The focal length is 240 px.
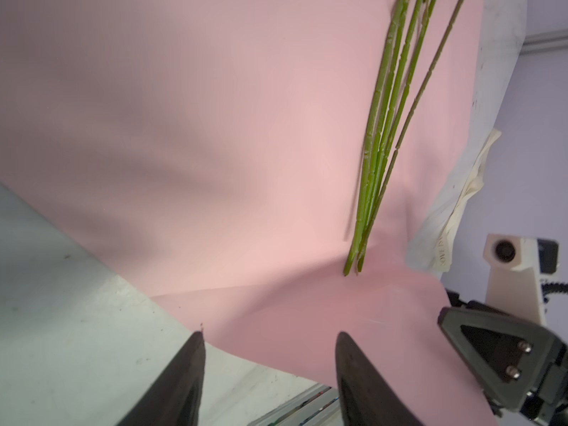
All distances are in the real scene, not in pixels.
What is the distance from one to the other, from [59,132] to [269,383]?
0.232 meters

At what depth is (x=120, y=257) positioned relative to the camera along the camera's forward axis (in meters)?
0.108

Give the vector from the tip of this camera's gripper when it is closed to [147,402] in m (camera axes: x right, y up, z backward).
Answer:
(-0.030, 0.003, 0.033)

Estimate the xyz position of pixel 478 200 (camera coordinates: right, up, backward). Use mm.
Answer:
(524, 33, -674)

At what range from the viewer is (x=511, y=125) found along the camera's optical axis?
64.8 cm

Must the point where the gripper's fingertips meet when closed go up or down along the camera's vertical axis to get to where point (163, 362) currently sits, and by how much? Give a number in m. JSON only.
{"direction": "down", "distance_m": 0.033}

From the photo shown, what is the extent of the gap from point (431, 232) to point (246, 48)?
476mm

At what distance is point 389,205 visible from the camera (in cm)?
30.3

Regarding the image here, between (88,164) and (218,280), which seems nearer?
(88,164)

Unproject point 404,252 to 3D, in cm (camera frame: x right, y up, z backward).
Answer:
(18.9, -5.9, -39.0)

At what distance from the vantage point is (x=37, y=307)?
9.2 cm

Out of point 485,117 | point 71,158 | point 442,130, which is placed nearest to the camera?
point 71,158

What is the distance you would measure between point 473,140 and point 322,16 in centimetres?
52.8

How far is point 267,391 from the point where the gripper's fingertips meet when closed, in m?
0.166

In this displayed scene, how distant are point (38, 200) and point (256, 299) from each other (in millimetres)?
134

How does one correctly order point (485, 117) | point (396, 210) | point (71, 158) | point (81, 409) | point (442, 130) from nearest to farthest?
point (71, 158)
point (81, 409)
point (396, 210)
point (442, 130)
point (485, 117)

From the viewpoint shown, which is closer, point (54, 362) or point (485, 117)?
point (54, 362)

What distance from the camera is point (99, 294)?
106 mm

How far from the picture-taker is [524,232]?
0.614 metres

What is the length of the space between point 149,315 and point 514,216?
0.819 m

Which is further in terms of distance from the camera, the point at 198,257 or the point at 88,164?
the point at 198,257

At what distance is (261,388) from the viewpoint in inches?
8.45

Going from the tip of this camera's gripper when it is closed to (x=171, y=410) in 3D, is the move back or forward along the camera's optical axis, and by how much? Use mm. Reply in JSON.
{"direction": "back", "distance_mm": 30}

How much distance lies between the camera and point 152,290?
123 millimetres

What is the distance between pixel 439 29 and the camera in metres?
0.273

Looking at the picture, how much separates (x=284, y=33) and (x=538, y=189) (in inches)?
30.39

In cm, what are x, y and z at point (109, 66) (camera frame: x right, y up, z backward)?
(-6.7, 5.3, -8.8)
